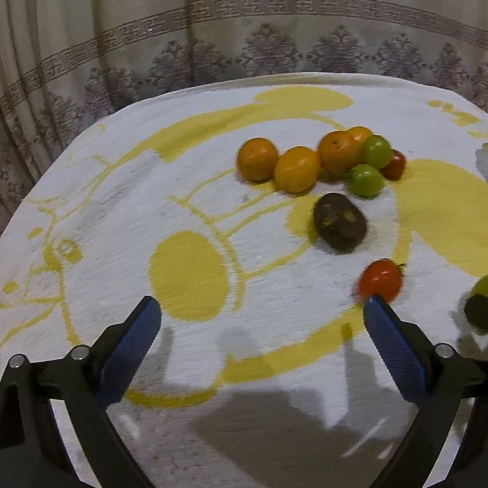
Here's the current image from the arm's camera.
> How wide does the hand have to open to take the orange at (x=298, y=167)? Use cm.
About 3.5 centimetres.
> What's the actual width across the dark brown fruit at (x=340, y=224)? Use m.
Around 0.040 metres, I'd say.
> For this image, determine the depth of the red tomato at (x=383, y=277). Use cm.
12.9 centimetres from the camera.
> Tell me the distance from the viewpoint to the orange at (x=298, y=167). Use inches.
It's about 7.9 inches away.
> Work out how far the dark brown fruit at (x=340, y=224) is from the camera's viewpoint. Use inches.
Roughly 6.3 inches from the viewpoint.
